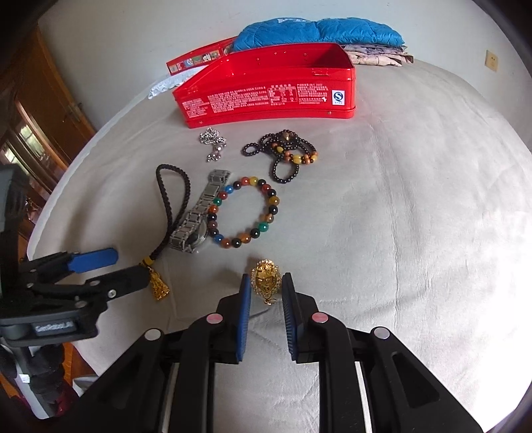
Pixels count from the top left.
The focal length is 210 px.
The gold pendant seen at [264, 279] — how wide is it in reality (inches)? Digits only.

0.8

